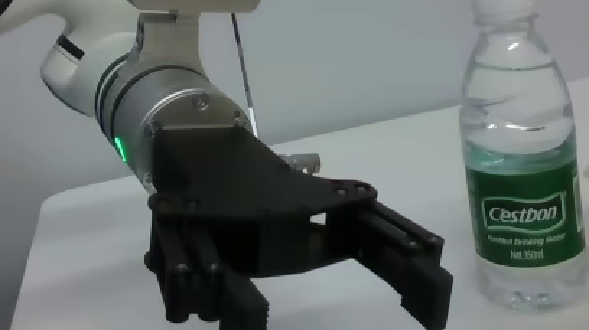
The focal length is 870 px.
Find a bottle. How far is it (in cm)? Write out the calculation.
Location: (514, 116)
Endpoints: (464, 153), (574, 139)
Size in the image = √((574 − 464)² + (153 − 139)²) = 111 px
Real size ≈ 5.7 cm
Depth = focal length × real size / size in the image = 870 × 5.7 / 111 = 44.7 cm
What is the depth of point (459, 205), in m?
0.646
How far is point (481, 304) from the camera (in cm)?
50.0
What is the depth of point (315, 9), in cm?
86.7
